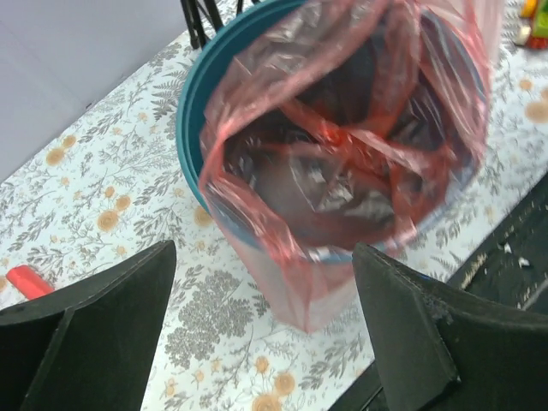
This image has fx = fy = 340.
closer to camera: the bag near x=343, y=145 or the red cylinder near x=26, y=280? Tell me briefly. The bag, I think.
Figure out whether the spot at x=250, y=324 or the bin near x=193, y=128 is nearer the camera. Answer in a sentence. The bin near x=193, y=128 is in front.
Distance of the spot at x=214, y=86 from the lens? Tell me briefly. About 12.7 inches from the camera.
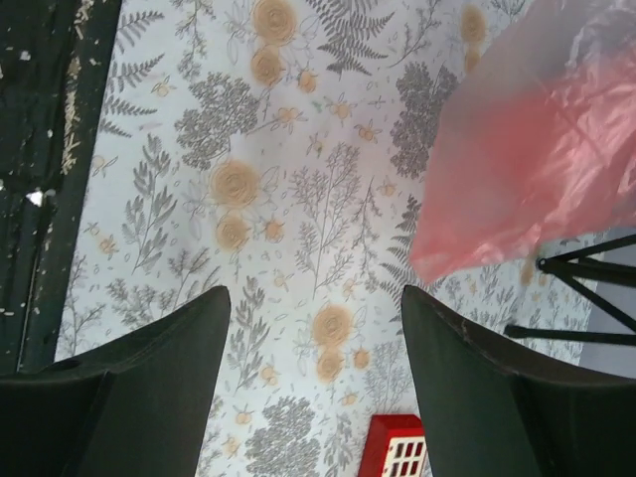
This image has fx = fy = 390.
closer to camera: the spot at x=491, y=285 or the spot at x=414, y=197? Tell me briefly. The spot at x=414, y=197, I think.
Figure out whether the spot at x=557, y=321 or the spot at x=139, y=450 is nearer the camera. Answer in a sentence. The spot at x=139, y=450 is in front.
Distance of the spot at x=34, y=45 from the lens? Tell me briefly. About 10.5 inches from the camera.
